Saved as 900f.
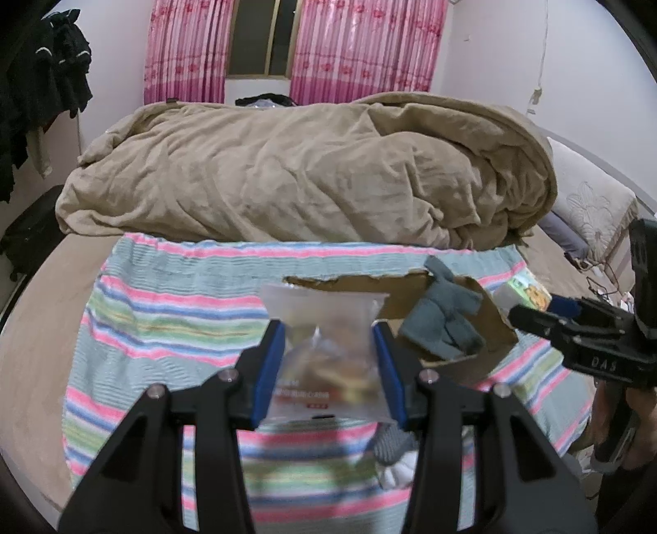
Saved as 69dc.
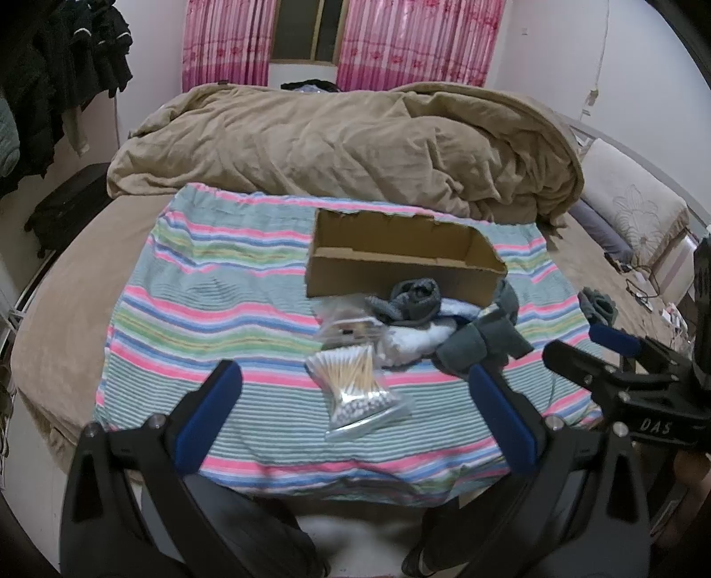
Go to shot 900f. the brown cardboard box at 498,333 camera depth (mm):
248
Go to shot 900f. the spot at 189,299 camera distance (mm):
292
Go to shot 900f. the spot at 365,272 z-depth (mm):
381
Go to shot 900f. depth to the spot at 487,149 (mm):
403
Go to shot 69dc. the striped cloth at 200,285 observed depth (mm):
325
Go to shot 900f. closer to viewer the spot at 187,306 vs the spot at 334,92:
spot at 187,306
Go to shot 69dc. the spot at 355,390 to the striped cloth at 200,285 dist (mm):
247
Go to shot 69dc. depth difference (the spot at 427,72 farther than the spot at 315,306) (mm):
1683
